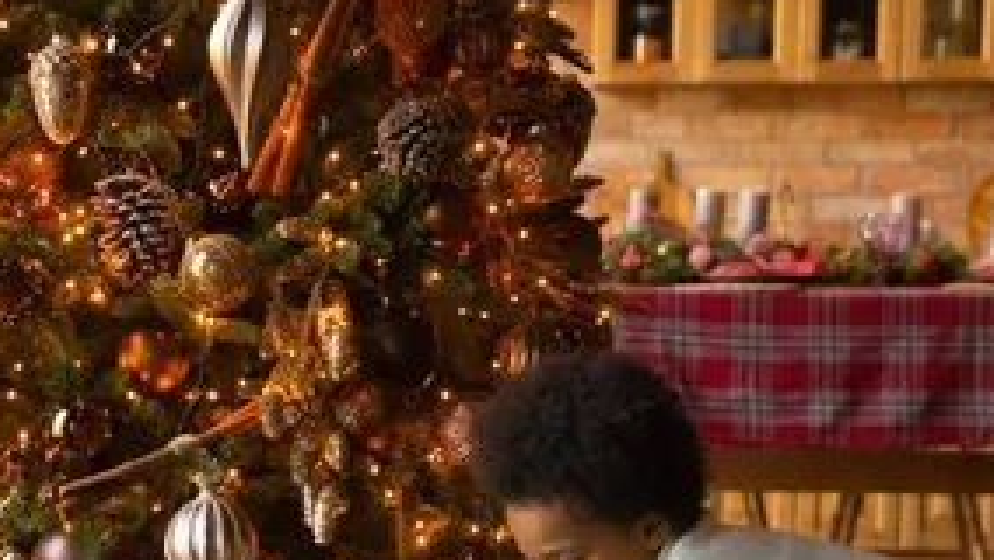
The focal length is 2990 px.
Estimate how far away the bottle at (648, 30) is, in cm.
893.8
